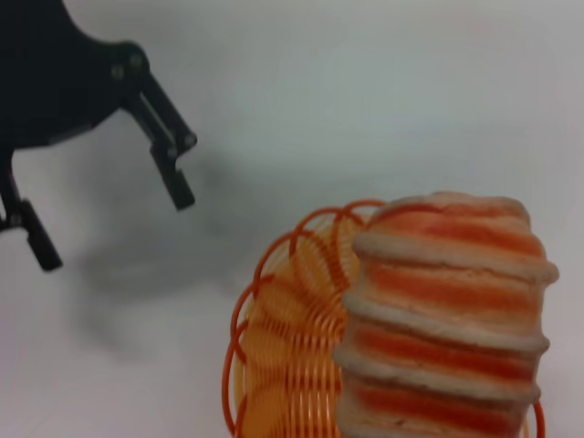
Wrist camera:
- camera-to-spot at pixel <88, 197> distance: 12.5 inches
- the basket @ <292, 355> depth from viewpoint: 10.5 inches
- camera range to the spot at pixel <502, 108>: 14.3 inches
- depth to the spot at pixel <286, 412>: 10.2 inches
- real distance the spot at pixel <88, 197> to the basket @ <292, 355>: 5.9 inches
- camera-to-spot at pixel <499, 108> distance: 14.3 inches
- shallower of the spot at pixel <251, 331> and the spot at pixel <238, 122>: the spot at pixel <251, 331>
